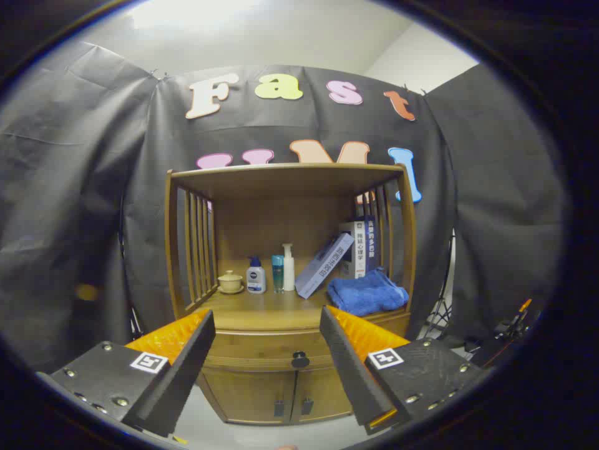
How far away does the wooden cabinet at x=291, y=297 sit from the point where this was shot in mm? approx. 603 millimetres
Not the pixel distance, the real one: how far is the folded blue towel at x=367, y=292 from the drawer at x=264, y=345 in mm? approx. 276 millimetres
Between the folded blue towel at x=367, y=292 and the small lidded cup at x=230, y=281, which is nearer the lens? the folded blue towel
Looking at this photo, what's the depth of the leaning book at x=324, y=265 in mm? approx. 597 millimetres
